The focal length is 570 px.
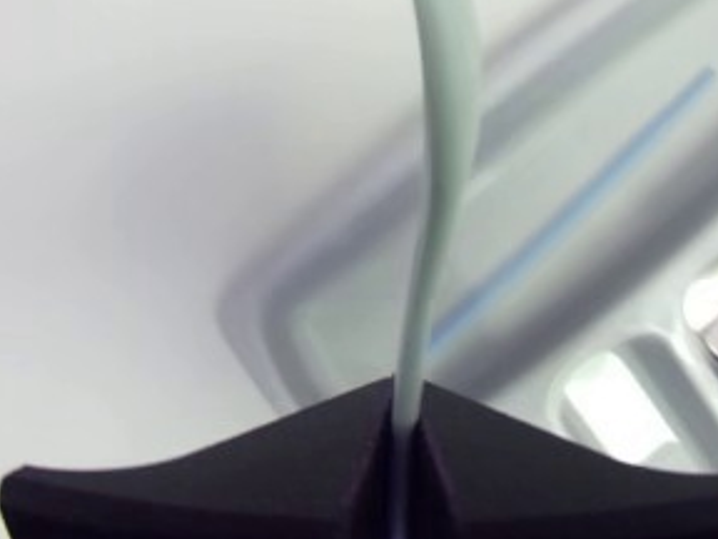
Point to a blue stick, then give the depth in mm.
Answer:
(594,195), 205 mm

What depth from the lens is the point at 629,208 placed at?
202mm

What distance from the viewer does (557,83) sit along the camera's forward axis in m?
0.191

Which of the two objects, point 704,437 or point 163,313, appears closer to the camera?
point 704,437

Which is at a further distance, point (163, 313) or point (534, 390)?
point (163, 313)

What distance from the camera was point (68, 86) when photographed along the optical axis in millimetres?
254

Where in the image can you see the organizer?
[380, 248]

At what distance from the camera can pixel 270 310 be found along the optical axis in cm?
19.8

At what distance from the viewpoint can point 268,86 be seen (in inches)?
9.22

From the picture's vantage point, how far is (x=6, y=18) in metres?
0.269

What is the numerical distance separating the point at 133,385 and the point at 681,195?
0.246m

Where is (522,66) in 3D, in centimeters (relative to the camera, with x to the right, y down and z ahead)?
(5.2, -6.5, 16.9)

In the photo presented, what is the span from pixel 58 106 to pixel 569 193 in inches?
9.75

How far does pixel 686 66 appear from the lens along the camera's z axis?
0.660ft

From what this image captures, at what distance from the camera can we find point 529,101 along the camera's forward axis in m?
0.191

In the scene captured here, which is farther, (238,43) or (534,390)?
(238,43)

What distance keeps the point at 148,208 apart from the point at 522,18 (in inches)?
7.20

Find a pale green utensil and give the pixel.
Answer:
[437, 118]

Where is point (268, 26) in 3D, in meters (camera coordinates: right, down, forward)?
(-0.043, -0.108, 0.236)

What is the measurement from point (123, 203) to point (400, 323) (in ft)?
0.446
